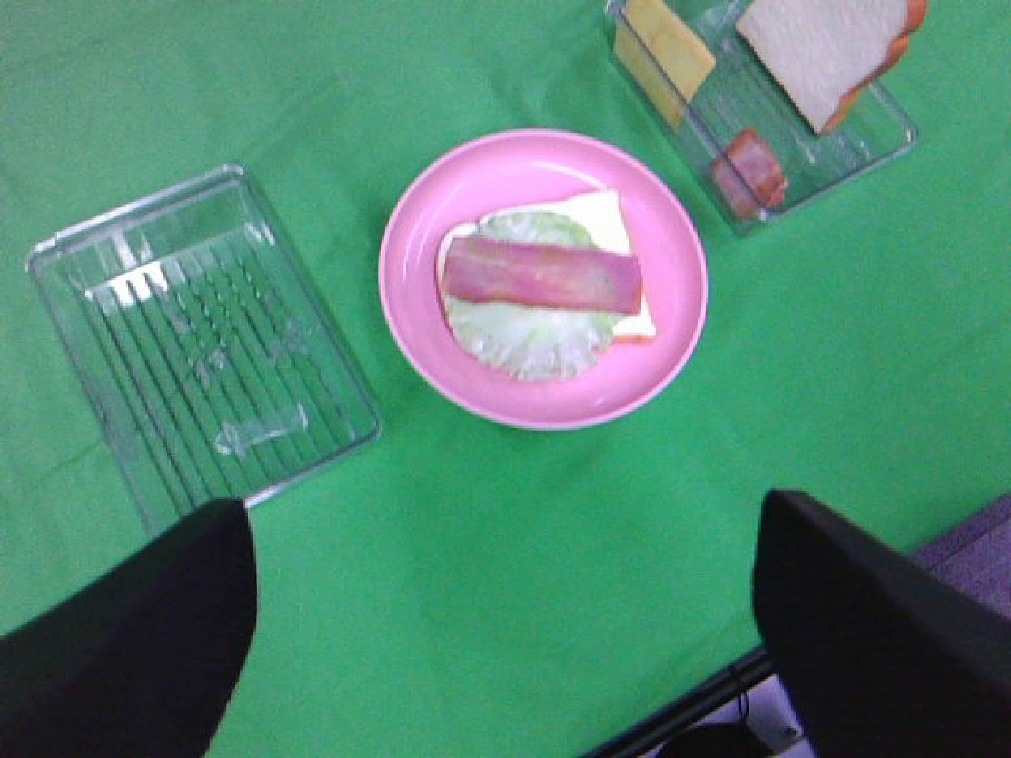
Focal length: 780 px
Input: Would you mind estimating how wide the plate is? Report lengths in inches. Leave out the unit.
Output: 8.3
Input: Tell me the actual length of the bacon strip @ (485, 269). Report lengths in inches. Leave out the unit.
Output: 4.9
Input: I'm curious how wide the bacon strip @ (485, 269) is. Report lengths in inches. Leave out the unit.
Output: 1.6
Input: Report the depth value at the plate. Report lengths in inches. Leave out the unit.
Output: 21.2
